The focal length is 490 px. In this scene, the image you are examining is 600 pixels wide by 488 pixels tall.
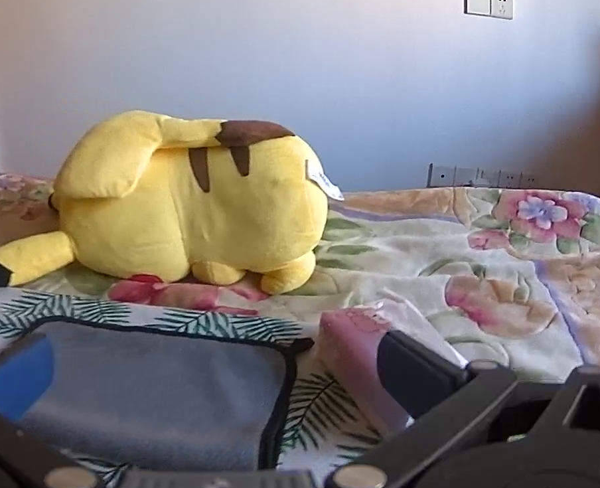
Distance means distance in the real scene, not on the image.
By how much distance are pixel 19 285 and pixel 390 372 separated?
0.60 metres

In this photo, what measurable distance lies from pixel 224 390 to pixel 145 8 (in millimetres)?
1406

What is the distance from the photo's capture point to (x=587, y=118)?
1.45 meters

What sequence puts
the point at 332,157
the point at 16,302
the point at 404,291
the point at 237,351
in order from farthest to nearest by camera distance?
the point at 332,157 > the point at 404,291 > the point at 16,302 > the point at 237,351

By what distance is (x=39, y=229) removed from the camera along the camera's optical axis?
749 mm

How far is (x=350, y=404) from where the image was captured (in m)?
0.44

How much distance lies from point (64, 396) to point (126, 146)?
0.33m

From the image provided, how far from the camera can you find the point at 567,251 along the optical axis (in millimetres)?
733

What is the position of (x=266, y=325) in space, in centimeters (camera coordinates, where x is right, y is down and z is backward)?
(-3.6, 8.9, -53.9)

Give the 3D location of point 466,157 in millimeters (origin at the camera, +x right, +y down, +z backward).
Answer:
(561, -279, -1555)

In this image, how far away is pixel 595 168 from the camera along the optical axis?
1516mm

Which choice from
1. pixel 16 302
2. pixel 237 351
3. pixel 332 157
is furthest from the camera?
pixel 332 157

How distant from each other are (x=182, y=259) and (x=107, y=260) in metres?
0.10

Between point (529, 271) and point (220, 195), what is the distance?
469mm

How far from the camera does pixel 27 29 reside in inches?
57.47

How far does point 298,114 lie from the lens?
1549 millimetres

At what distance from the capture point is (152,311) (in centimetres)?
54.8

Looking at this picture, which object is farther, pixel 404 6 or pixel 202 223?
pixel 404 6

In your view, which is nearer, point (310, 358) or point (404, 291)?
point (310, 358)

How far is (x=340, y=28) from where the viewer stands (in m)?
1.42

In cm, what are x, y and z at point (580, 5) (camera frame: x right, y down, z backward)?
(96.0, -74.7, -128.7)

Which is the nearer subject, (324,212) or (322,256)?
(324,212)

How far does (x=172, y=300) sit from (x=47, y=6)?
1.42m
